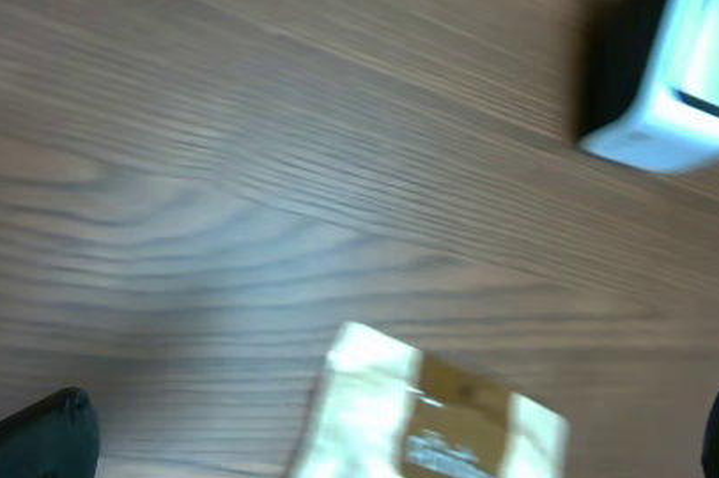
Where is the pale pouch left-right relative to the gripper fingers, and how far? Answer: 21mm to the right, roughly.
From the tips of the fingers, how far forward along the approach axis is the pale pouch? Answer: Around 137mm forward.
